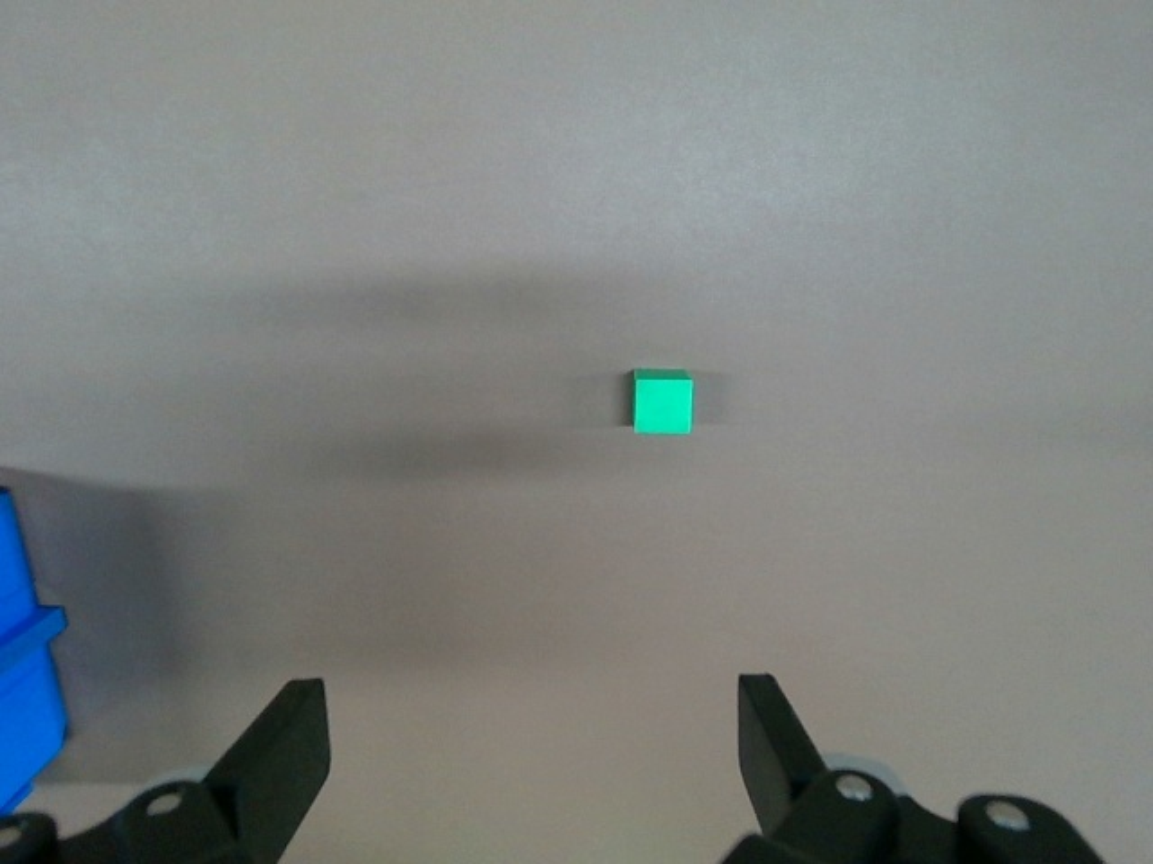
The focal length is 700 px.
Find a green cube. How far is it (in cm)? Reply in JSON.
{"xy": [662, 391], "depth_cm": 43.7}
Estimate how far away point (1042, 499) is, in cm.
48.3
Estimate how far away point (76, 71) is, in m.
0.427
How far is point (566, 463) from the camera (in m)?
0.489
